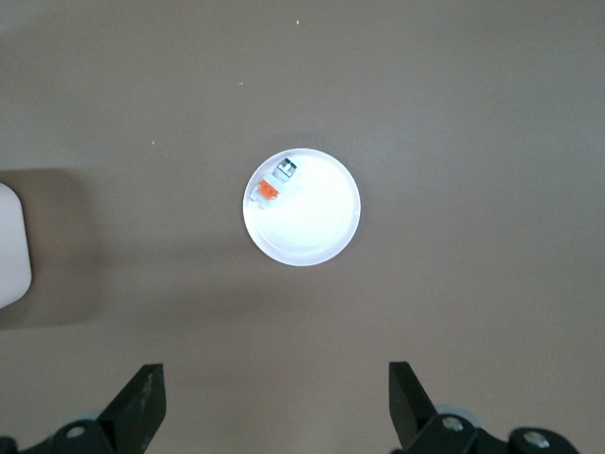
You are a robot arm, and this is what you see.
- Find the distance between point x=256, y=438 and the camera.
- Approximately 0.647 meters.
- What depth does the camera see point x=170, y=397 at?
- About 0.639 meters.
- What is the depth value of point x=270, y=46?
- 0.589 meters from the camera.
- What's the z-distance of point x=564, y=170 from the camera?
- Around 0.611 meters.
- Estimate the camera's range to point x=531, y=213.
- Close to 0.617 meters.
- In this picture, how far from the camera is point x=235, y=91?
- Approximately 0.595 meters.
